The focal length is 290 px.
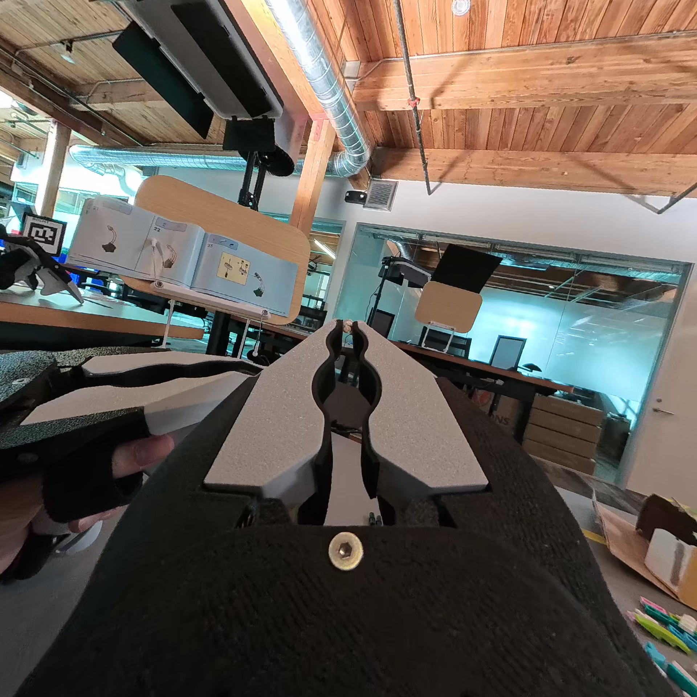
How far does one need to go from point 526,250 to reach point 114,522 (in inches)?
168.93

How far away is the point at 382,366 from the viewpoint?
0.101 meters

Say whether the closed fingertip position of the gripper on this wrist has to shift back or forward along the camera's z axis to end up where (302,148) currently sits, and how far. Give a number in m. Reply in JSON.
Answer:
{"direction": "forward", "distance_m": 3.590}

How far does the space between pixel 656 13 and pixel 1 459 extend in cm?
366.2

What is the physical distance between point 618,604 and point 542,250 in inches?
160.03

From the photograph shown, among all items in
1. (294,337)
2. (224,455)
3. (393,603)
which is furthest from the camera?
(294,337)

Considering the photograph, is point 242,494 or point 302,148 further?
point 302,148

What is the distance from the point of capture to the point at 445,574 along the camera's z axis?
0.047m

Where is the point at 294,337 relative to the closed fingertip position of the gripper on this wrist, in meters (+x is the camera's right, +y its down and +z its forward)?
(-0.364, -0.064, 1.825)

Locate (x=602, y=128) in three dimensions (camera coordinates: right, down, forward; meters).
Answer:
(2.510, -2.176, 2.891)

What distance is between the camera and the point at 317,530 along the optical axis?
0.174 feet

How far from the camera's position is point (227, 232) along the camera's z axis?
1.979ft

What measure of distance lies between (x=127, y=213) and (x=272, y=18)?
2666 millimetres

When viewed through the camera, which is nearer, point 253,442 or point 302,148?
point 253,442

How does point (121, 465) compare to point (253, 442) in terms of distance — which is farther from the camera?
point (121, 465)

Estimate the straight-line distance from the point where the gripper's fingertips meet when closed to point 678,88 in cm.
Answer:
346.8

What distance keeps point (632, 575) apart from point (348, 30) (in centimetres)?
385.1

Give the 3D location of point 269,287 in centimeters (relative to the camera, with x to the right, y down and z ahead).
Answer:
(-16.9, -13.1, 62.8)

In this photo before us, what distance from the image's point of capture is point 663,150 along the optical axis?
9.659 ft

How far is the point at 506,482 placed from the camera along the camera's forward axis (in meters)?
0.065

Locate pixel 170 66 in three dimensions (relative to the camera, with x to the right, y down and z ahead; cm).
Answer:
(-40.1, -63.3, 65.8)

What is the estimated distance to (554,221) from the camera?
133.43 inches

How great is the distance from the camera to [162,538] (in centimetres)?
5.6

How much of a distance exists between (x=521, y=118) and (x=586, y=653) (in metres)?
4.222

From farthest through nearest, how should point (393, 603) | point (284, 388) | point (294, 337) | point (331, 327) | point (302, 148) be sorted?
point (302, 148), point (294, 337), point (331, 327), point (284, 388), point (393, 603)

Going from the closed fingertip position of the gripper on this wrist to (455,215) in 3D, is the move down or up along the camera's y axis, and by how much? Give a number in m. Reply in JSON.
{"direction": "up", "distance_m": 1.700}

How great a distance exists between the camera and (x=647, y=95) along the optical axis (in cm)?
210.2
